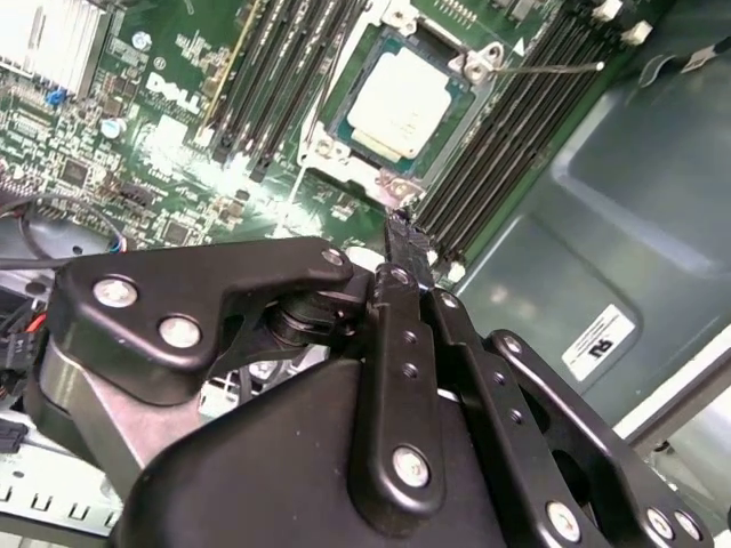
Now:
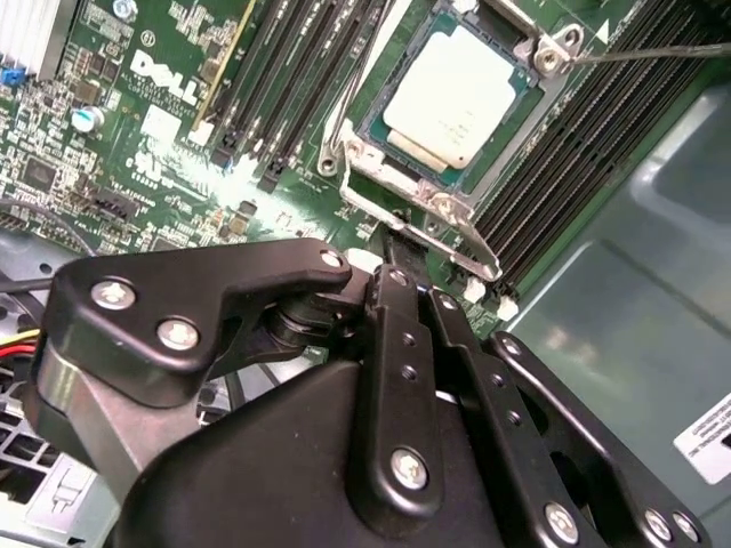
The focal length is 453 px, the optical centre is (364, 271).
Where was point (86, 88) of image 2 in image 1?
[112, 103]
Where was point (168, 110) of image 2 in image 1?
[176, 118]
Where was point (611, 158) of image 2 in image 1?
[534, 146]
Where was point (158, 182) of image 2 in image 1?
[169, 176]
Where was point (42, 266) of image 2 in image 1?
[75, 248]
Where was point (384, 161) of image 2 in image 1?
[350, 154]
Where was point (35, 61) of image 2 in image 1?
[73, 83]
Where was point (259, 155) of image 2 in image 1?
[250, 153]
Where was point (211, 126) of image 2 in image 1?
[212, 131]
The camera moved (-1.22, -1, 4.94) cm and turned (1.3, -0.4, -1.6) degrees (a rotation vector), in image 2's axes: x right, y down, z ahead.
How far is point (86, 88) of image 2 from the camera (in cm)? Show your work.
Same point in image 1: (112, 103)
Lens distortion: small
Without the rotation = (112, 103) rotated by (-1.3, 0.4, 1.6) degrees = (123, 108)
Shift in x = 123 − 86 = 37 px
Pixels from centre = 123 − 364 = -241 px
Depth = (focal length × move right − pixels from centre × move ahead) ÷ shift = (453 × (-1.22) − (-241) × 4.94) ÷ 37 = (-552.66 − (-1190.54)) ÷ 37 = 637.88 ÷ 37 = 17.2 cm
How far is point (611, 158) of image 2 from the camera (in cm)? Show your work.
Same point in image 1: (534, 146)
Lens distortion: small
Without the rotation = (534, 146) rotated by (-1.3, 0.4, 1.6) degrees = (540, 161)
Shift in x = 540 − 611 = -71 px
Pixels from centre = 540 − 364 = 176 px
Depth = (focal length × move right − pixels from centre × move ahead) ÷ shift = (453 × (-1.22) − 176 × 4.94) ÷ (-71) = (-552.66 − 869.44) ÷ (-71) = -1422.1 ÷ (-71) = 20.0 cm
